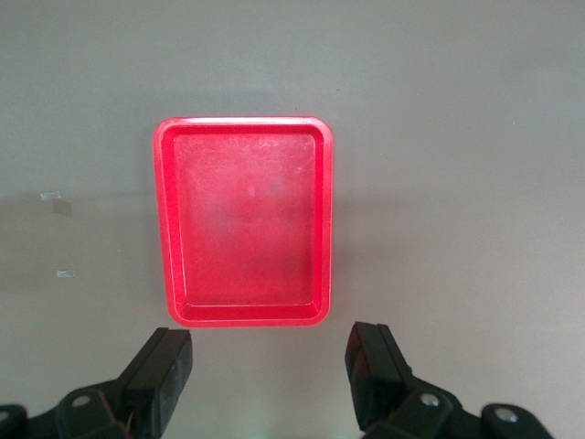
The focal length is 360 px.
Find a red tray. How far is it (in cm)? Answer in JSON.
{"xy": [244, 182], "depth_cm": 55.7}
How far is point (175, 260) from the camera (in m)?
0.57
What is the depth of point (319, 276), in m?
0.57
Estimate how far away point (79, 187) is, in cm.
55.7
